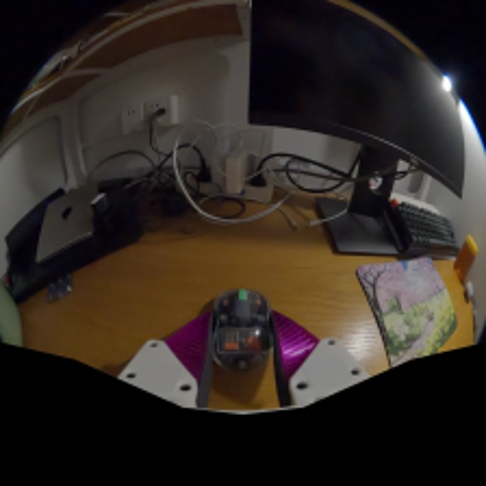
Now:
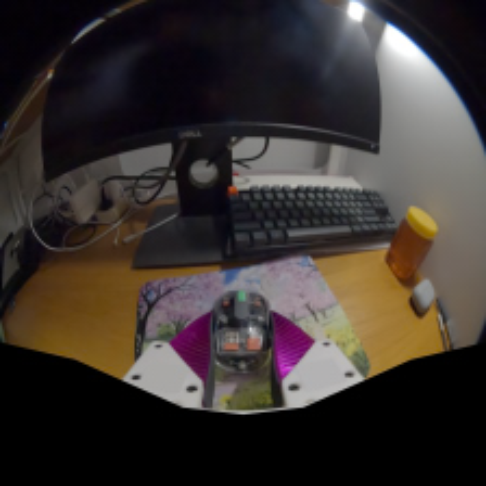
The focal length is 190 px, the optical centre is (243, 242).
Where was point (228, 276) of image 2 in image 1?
[404, 265]
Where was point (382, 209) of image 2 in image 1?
[451, 232]
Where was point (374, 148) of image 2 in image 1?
[460, 195]
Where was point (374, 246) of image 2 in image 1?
[449, 256]
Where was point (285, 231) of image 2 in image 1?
[428, 238]
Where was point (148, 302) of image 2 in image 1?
[370, 283]
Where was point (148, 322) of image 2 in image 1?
[378, 299]
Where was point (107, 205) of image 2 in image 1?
[260, 182]
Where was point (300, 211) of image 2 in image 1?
[427, 226]
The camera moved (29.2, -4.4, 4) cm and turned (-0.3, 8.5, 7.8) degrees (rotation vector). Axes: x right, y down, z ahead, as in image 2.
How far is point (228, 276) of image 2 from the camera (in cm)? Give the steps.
In image 1: (404, 265)
Lens distortion: too large to triangulate
Estimated depth ~ 26.5 cm
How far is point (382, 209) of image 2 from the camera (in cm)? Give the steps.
In image 1: (451, 232)
Lens distortion: too large to triangulate
Estimated depth ~ 32.5 cm
